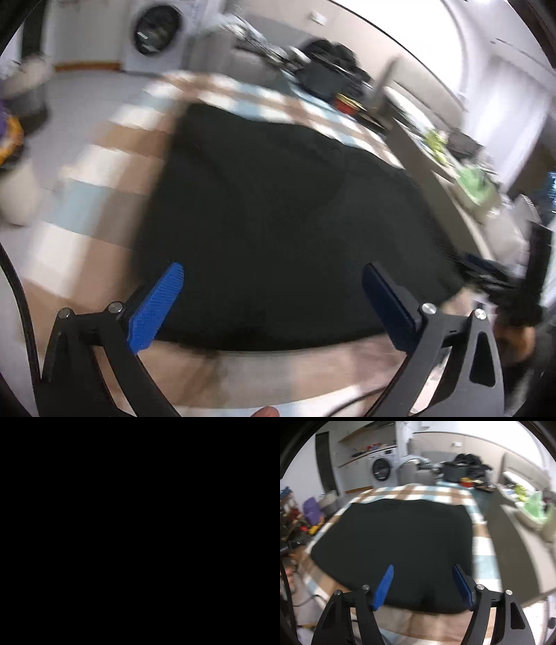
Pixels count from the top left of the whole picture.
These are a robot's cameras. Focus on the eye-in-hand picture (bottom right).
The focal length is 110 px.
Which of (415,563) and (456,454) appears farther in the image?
(456,454)

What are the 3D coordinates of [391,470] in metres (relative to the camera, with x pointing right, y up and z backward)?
(-0.642, 1.453, -1.784)

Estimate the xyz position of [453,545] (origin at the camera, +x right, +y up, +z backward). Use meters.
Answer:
(0.073, -0.013, -0.235)

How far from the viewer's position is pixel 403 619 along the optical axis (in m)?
0.139

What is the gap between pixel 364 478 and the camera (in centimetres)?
207.3

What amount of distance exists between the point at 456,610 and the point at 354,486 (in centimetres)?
333.1

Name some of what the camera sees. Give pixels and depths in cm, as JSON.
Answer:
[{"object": "black garment", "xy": [400, 541], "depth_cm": 24.4}]

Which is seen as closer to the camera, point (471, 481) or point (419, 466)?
point (471, 481)

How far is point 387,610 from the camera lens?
0.149m

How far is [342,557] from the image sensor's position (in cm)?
21.6

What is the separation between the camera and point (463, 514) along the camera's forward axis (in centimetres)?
32.9

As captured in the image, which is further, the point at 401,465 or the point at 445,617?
the point at 401,465

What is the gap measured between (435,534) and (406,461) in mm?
1826

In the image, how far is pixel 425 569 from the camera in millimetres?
199

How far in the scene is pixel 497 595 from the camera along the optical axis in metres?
0.062

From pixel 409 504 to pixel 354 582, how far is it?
323 mm

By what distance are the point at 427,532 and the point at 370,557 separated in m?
0.151

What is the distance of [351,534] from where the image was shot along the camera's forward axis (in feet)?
0.890
